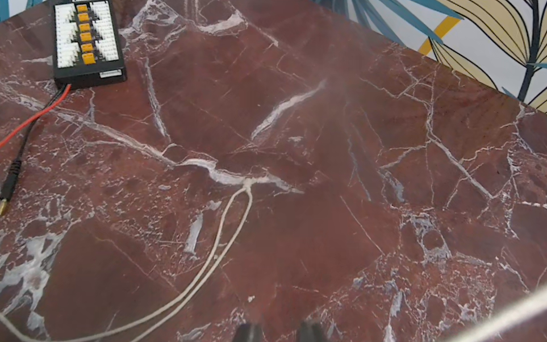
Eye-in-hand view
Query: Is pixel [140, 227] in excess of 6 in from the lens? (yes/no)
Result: Yes
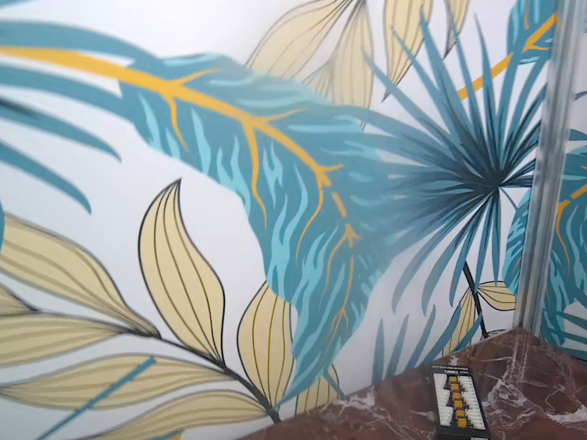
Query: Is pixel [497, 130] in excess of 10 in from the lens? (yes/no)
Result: Yes
